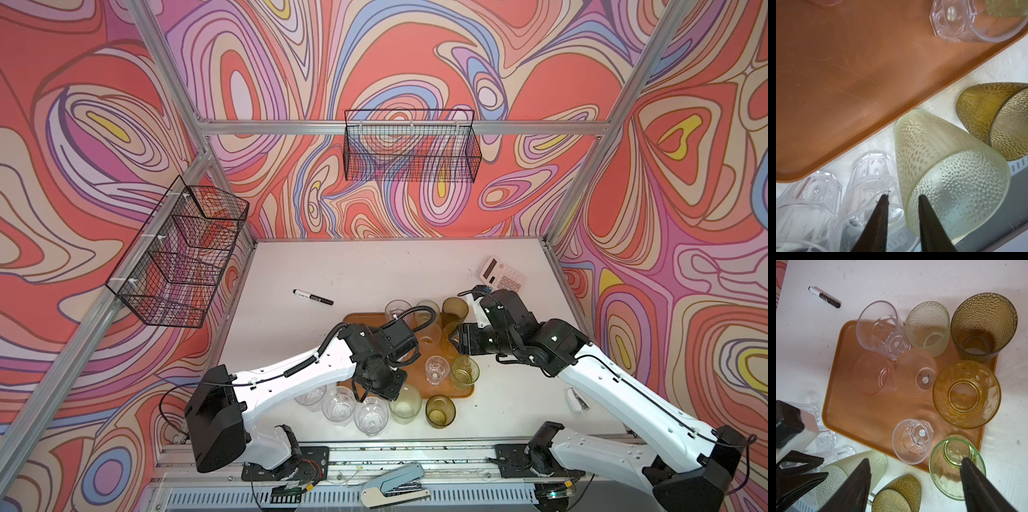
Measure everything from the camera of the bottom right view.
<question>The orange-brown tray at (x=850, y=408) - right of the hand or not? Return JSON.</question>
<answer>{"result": false}</answer>
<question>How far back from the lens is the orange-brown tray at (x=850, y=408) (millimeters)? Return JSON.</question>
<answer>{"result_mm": 353}</answer>
